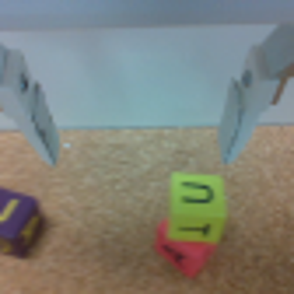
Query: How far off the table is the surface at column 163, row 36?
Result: 0.096 m
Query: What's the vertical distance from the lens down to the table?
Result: 0.274 m
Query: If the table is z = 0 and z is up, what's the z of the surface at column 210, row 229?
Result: 0.056 m
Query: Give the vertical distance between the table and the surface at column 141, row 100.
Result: 0.031 m
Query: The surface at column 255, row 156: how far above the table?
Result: 0.000 m
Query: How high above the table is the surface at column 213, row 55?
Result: 0.078 m
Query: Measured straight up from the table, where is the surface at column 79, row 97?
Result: 0.035 m
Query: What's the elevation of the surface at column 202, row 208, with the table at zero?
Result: 0.071 m
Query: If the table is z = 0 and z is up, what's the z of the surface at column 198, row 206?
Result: 0.071 m
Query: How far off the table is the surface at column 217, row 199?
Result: 0.071 m
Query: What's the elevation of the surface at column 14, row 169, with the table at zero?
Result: 0.000 m
